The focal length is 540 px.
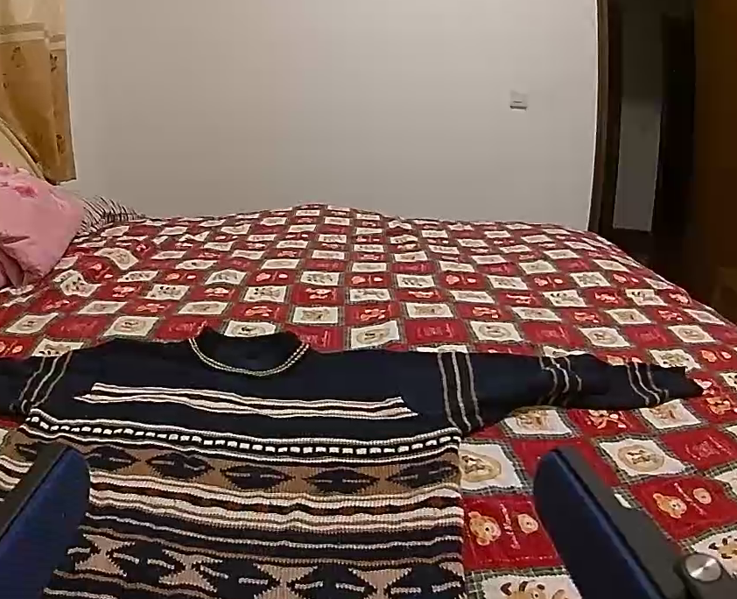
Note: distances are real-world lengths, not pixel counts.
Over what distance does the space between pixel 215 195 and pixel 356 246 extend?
1.234 metres

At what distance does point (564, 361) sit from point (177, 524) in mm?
534

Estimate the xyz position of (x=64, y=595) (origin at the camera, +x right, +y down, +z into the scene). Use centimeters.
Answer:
(-22.0, 22.4, 30.8)

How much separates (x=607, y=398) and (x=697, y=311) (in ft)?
1.646

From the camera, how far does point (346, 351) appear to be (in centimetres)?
74.0

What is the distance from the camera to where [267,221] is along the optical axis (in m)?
1.591

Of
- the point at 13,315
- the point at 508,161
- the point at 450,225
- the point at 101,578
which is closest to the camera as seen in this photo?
the point at 101,578

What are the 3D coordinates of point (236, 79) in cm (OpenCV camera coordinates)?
(-56.8, -98.1, 219.4)

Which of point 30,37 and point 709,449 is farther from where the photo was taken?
point 30,37

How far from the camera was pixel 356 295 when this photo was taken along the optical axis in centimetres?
99.1

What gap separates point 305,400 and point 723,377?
2.048 ft

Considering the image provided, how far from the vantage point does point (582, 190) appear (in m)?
2.562

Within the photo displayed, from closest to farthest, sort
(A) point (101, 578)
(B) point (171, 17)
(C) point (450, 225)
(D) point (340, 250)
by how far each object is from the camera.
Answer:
1. (A) point (101, 578)
2. (D) point (340, 250)
3. (C) point (450, 225)
4. (B) point (171, 17)

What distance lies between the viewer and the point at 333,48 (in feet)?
7.271

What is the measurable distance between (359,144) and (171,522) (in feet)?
7.103

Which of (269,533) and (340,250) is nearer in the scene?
(269,533)

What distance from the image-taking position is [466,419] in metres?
0.587

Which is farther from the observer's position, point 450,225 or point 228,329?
point 450,225

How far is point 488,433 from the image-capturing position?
57.4 centimetres

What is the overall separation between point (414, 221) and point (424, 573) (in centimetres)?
139.4

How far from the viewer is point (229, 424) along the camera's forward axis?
0.565 metres

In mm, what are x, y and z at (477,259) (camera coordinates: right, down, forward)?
(263, -95, 1274)

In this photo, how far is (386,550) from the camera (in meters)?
0.397
